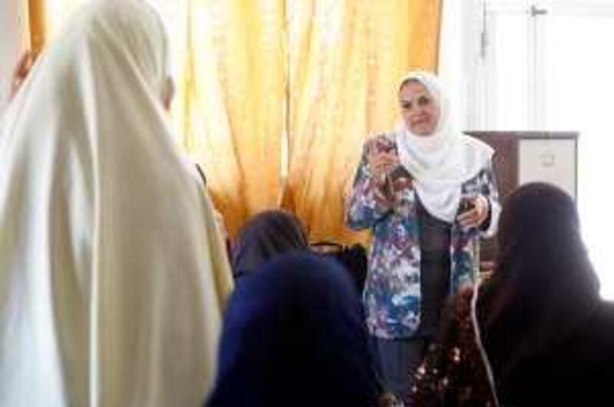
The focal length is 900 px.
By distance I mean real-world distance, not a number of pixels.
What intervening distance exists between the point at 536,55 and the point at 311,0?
112 centimetres

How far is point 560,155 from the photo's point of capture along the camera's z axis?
13.1 ft

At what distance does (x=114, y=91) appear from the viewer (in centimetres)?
150

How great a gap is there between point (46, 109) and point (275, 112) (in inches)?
96.4

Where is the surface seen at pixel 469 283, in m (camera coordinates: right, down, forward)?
(0.54, 0.27, 3.03)

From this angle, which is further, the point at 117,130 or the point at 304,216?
the point at 304,216

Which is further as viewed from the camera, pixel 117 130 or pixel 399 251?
pixel 399 251

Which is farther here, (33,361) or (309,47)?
(309,47)

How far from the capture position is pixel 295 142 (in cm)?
391

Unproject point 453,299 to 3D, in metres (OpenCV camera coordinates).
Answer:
(0.36, 0.23, 2.21)

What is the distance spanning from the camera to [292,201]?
3.90 m

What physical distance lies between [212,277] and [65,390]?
0.31 metres

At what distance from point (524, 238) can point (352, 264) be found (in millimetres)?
1419

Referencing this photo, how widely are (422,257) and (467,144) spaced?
0.53m

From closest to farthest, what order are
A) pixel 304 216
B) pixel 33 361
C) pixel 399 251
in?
pixel 33 361 < pixel 399 251 < pixel 304 216

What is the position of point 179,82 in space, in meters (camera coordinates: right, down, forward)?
(-0.54, -0.51, 3.81)

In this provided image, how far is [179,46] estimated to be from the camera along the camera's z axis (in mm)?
3828

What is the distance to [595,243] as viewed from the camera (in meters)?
4.34

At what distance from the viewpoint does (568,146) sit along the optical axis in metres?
4.01

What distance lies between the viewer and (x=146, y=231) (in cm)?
147

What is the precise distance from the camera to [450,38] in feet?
13.8

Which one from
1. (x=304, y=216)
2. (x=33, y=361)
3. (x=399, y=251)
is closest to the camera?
(x=33, y=361)

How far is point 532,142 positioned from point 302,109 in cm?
102
